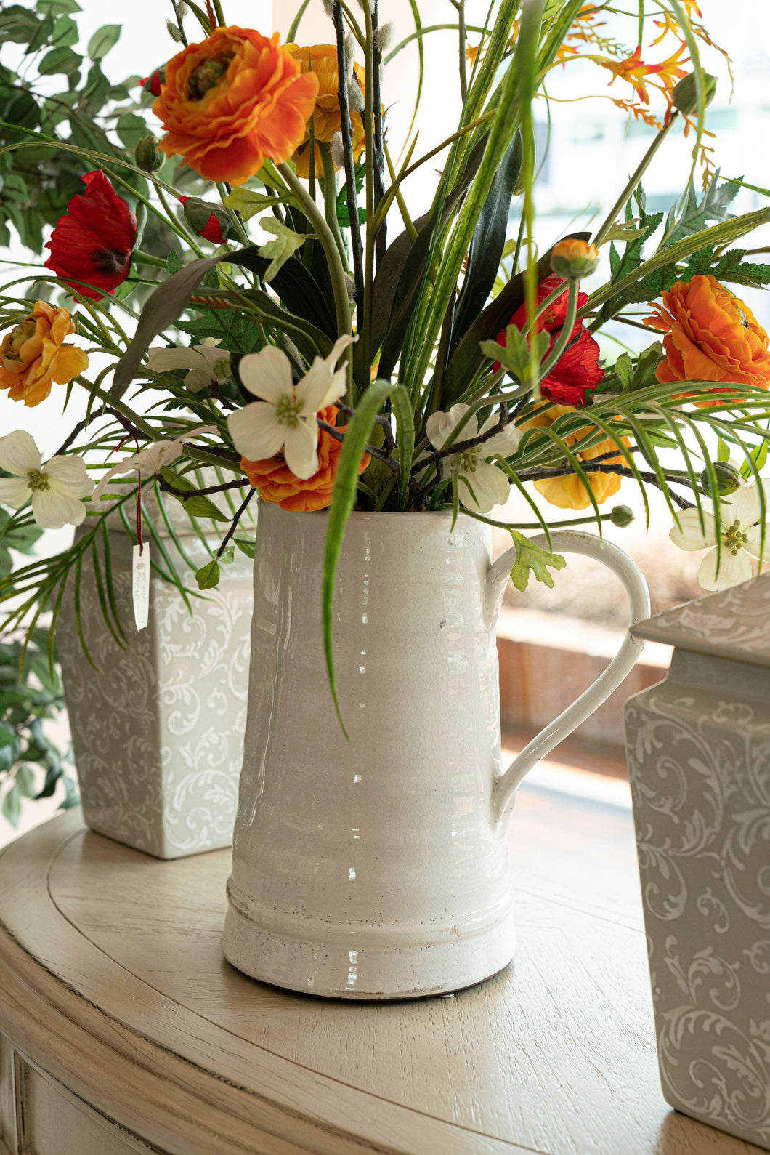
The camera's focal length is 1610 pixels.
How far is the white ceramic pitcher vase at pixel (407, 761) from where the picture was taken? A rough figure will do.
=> 87 cm
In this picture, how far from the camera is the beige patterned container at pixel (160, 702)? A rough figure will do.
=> 108 cm
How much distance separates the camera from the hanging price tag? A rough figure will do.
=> 93 cm
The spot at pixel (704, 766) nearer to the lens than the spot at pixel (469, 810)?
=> Yes
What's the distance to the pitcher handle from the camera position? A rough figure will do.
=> 89 cm
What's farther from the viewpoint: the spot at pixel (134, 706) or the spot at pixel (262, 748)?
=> The spot at pixel (134, 706)
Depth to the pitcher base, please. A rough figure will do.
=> 88 cm
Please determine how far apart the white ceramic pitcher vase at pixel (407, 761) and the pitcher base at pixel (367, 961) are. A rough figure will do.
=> 11 cm
